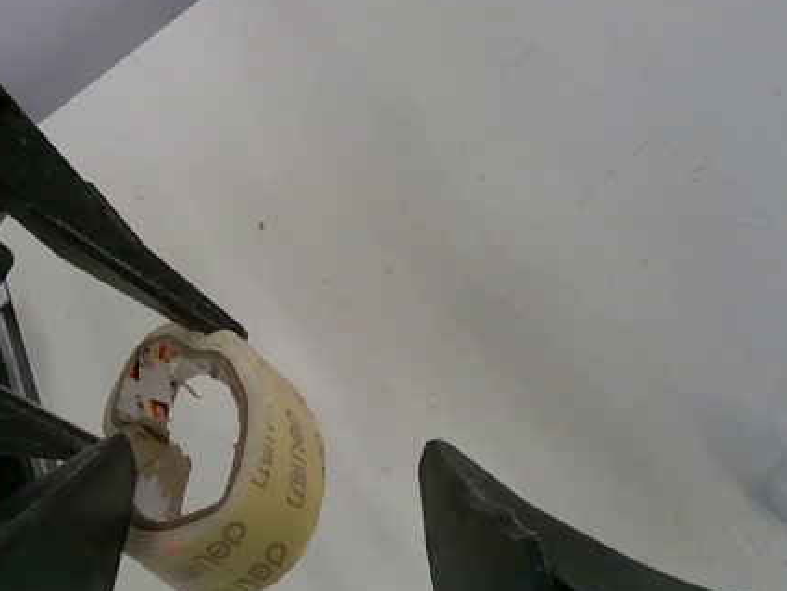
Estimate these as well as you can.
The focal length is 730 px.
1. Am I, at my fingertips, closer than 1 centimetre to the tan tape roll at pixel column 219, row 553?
no
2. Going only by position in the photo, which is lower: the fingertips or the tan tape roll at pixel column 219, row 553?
the tan tape roll at pixel column 219, row 553
